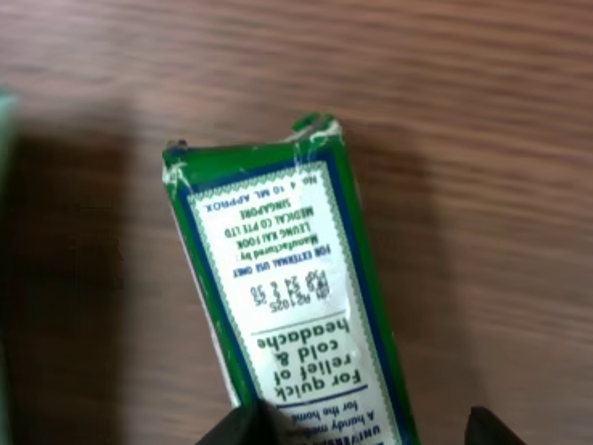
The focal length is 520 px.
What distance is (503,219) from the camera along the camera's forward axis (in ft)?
0.349

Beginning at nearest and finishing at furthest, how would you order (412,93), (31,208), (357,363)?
(357,363) < (412,93) < (31,208)

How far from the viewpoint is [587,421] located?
108 mm

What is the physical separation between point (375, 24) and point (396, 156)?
0.089 feet

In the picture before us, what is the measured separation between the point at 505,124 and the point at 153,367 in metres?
0.098

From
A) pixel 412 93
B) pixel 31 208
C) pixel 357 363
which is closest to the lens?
pixel 357 363

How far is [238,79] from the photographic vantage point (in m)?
0.114

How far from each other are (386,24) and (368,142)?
2.4 cm

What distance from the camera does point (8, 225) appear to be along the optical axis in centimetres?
13.1

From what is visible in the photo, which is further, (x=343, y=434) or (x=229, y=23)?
(x=229, y=23)

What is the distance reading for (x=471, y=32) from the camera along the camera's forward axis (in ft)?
0.337

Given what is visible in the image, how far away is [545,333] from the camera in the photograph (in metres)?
0.107

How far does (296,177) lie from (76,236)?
6.7cm

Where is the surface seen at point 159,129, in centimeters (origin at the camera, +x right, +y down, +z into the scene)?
(-2.9, -2.0, 12.0)

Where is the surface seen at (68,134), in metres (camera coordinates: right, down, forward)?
(-0.050, -0.020, 0.124)

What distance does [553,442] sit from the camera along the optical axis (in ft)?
0.362

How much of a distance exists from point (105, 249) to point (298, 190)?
0.203ft

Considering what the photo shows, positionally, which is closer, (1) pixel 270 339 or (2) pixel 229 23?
(1) pixel 270 339

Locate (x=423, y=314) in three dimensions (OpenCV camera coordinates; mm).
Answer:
(28, 20, 113)

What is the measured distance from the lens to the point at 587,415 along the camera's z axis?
10.8 centimetres

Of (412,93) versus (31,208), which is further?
(31,208)

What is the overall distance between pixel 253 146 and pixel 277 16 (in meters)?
0.039

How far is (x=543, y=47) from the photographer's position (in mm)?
100
